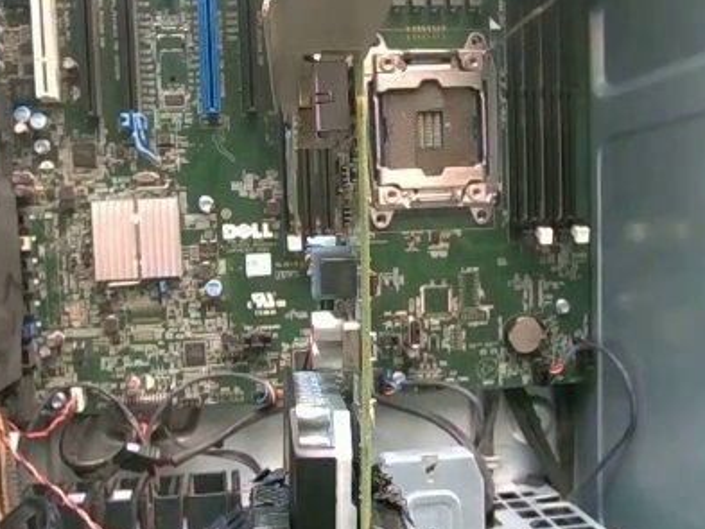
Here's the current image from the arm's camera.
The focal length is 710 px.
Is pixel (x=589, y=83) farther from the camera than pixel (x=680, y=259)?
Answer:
Yes.
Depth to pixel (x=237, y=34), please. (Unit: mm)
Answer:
It's roughly 366 millimeters from the lens.
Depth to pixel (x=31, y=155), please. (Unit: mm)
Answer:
It's roughly 350 millimeters from the lens.
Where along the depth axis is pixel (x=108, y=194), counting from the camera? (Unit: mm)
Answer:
Roughly 359 millimeters from the viewpoint.
